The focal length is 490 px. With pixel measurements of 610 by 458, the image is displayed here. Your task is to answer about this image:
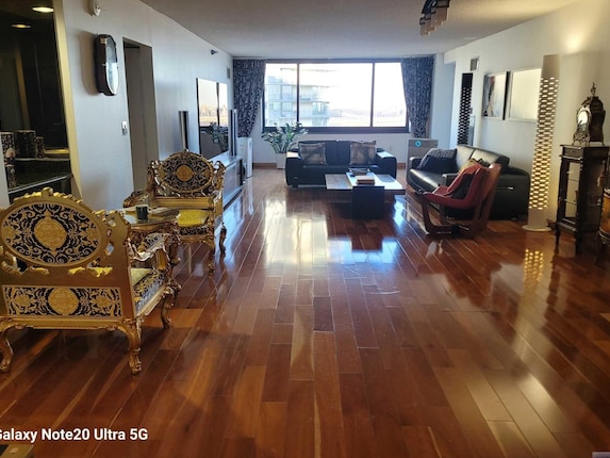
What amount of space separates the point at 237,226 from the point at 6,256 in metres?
3.39

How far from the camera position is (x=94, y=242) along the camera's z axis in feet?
7.88

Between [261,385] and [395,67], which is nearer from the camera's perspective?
[261,385]

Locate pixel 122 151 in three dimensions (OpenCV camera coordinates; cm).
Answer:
(-163, -69, 438)

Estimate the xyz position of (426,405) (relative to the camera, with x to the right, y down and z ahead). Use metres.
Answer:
(0.57, 0.82, 2.32)

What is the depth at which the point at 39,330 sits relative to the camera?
3.08 metres

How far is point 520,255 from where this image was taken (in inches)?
183

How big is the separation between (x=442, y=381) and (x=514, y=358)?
520mm

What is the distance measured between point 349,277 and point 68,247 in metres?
2.24

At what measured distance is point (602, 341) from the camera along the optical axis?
2.93 m

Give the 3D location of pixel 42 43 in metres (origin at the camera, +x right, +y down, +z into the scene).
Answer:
(-2.07, -1.47, 3.85)

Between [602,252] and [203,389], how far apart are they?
3.65m

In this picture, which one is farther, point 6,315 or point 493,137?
point 493,137

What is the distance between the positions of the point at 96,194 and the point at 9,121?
3.02 ft

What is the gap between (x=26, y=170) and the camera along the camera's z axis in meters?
3.56

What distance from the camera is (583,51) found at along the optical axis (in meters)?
4.91

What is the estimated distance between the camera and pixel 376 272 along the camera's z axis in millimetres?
4157

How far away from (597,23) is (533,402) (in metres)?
3.97

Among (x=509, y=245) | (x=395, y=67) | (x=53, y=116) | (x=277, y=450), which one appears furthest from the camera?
(x=395, y=67)

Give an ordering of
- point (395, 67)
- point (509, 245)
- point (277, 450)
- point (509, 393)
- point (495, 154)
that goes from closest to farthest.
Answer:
point (277, 450) → point (509, 393) → point (509, 245) → point (495, 154) → point (395, 67)

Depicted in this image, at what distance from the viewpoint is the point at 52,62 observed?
149 inches

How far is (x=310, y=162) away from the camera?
836cm
